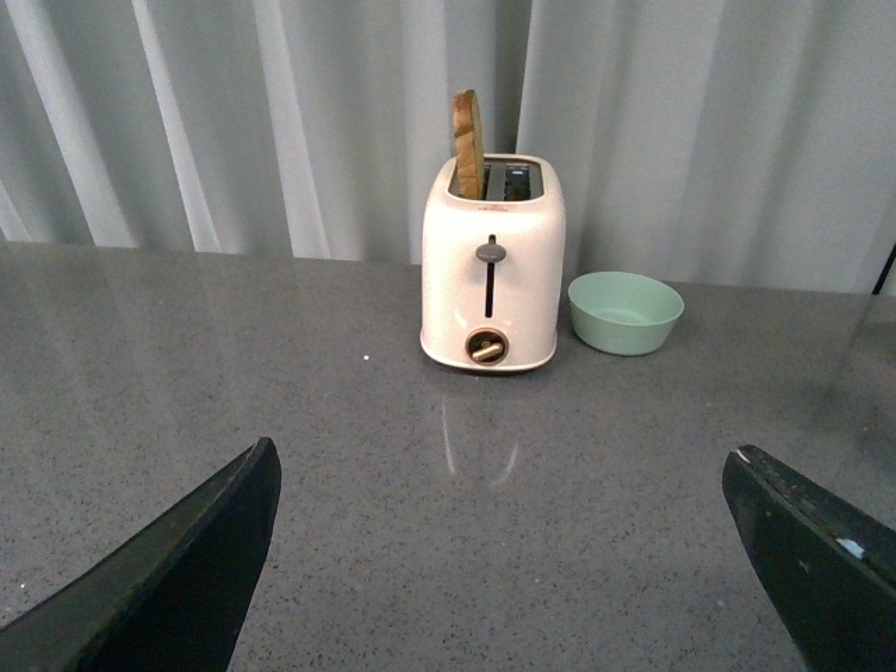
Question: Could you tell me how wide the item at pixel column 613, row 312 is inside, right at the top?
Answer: 11 centimeters

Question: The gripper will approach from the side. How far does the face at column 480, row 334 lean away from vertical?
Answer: 7°

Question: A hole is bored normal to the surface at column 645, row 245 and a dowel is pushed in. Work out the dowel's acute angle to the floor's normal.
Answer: 86°

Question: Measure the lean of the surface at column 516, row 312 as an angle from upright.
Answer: 1°

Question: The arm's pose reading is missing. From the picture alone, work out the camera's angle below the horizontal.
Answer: 30°

